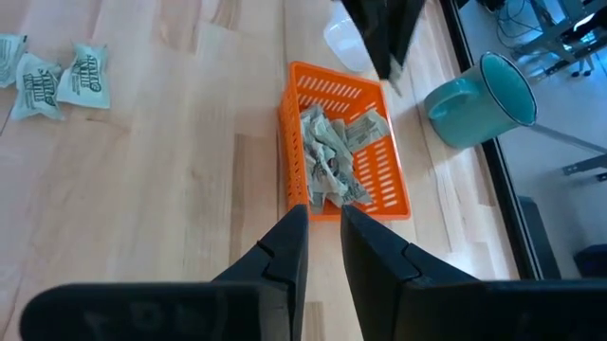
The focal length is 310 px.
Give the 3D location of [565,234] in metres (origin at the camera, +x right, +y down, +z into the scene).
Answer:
(1.821, 0.455, 2.104)

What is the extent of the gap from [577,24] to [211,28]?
11.534 ft

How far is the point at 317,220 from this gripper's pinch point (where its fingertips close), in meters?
0.132

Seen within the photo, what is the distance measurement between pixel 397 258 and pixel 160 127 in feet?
0.821

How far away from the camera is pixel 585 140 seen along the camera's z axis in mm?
2858

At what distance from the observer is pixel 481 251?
0.399m

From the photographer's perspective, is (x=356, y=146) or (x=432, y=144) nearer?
(x=356, y=146)

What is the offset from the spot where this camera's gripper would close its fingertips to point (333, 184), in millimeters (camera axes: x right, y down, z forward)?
(19, -4, 179)

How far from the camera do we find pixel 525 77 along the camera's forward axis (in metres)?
2.808

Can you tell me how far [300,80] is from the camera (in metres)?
0.306

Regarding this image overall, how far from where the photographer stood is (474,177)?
1.484 ft

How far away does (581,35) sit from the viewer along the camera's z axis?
9.439ft

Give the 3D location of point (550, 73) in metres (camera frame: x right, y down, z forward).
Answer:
(2.526, -0.965, 3.096)

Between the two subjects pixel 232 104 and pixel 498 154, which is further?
pixel 498 154

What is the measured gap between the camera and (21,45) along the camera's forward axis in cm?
23.6

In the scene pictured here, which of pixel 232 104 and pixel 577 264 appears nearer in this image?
pixel 232 104

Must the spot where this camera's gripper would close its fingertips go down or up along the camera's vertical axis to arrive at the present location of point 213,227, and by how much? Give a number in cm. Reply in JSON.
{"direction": "down", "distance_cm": 3.1}

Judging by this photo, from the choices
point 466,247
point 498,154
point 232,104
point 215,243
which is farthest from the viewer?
point 498,154

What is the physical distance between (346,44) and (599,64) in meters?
4.805

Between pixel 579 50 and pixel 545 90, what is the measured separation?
0.508 metres

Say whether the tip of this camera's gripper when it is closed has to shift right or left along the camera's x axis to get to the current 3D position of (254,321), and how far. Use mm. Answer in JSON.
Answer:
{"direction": "left", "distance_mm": 16}

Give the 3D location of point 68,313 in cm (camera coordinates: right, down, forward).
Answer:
(-2.7, 1.7, 3.6)

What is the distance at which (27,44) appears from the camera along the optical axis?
0.789ft

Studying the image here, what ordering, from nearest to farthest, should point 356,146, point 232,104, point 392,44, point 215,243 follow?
point 392,44 < point 215,243 < point 232,104 < point 356,146

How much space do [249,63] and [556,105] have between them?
353.9 cm

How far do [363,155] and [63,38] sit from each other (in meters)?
0.295

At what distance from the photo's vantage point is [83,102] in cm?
24.0
